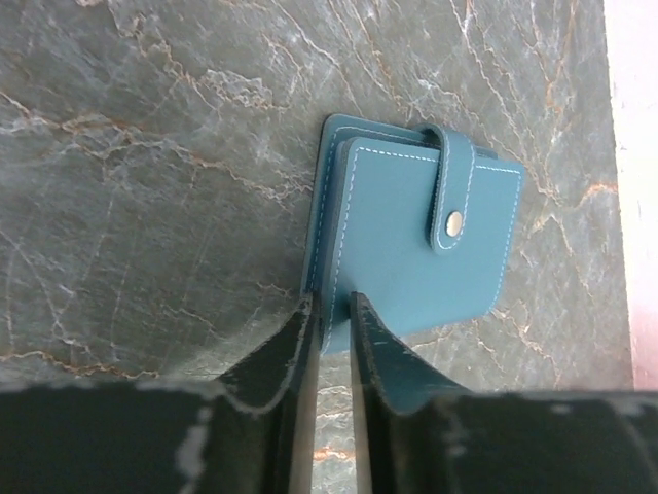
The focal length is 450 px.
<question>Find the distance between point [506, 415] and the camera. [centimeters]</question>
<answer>It's 3.2 cm away.</answer>
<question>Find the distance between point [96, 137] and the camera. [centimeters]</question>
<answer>That's 10.1 cm.</answer>
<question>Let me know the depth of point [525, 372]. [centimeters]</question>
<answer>I'd say 30.6 cm.</answer>
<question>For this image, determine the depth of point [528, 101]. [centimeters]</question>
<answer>22.1 cm, roughly.</answer>
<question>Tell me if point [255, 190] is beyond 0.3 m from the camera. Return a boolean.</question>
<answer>False</answer>
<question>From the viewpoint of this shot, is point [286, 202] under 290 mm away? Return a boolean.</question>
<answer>True</answer>
